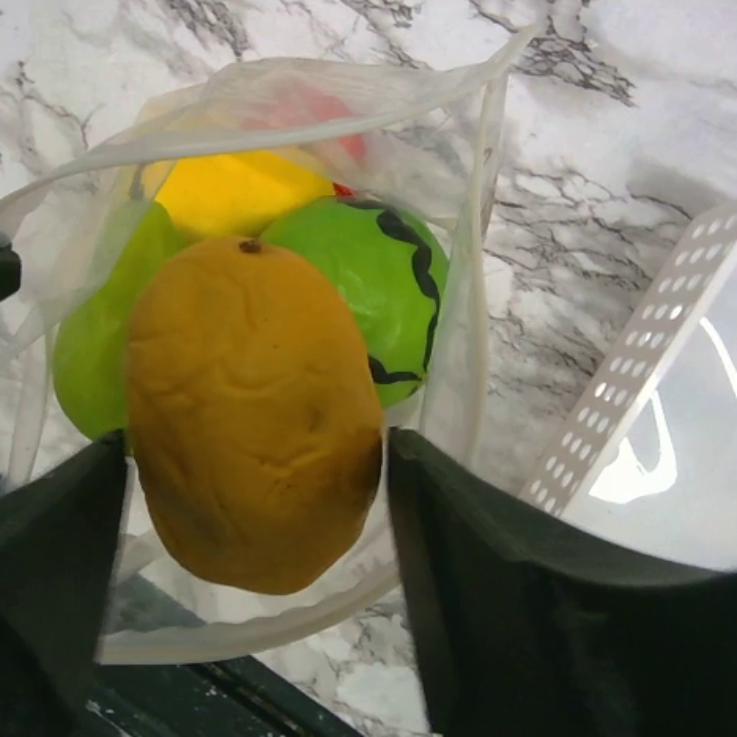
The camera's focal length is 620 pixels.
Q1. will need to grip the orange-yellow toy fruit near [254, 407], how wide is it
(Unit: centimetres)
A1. The orange-yellow toy fruit near [254, 407]: about 5.4 centimetres.

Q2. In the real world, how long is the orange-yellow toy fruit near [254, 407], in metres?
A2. I'd guess 0.081 metres.

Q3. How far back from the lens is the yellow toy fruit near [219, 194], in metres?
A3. The depth is 0.241 metres.

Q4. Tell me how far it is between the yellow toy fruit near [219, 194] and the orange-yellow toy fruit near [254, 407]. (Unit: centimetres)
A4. Estimated: 14.1 centimetres.

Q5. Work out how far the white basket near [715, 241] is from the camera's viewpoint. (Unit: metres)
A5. 0.266 metres or so.

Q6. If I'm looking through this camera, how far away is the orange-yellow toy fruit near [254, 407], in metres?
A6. That's 0.123 metres.

